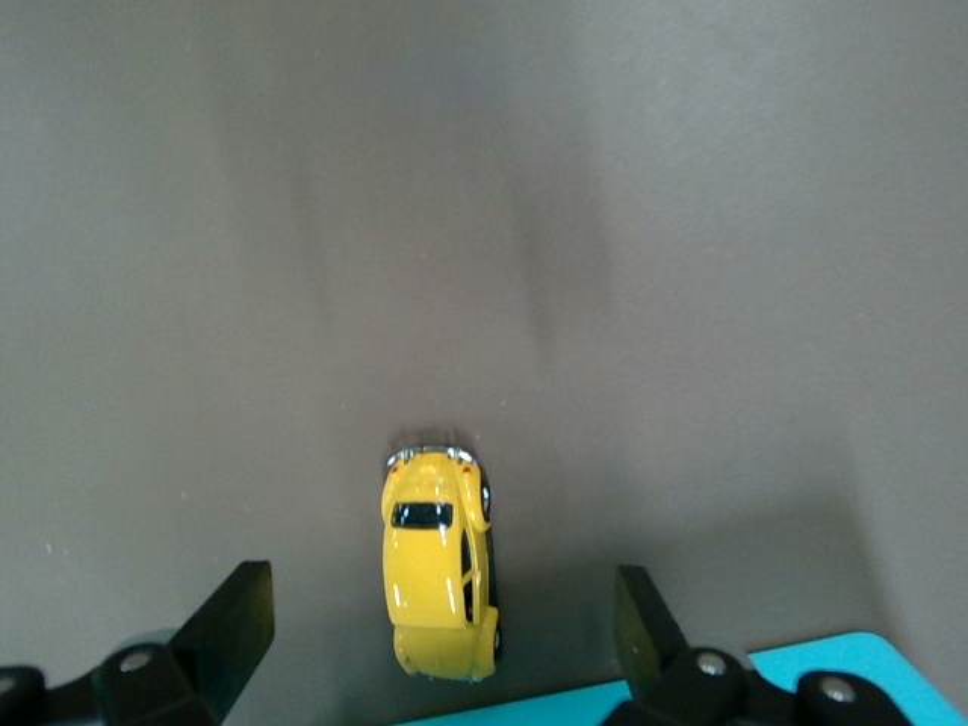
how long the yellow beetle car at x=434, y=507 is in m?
0.101m.

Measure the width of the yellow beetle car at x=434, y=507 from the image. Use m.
0.047m.

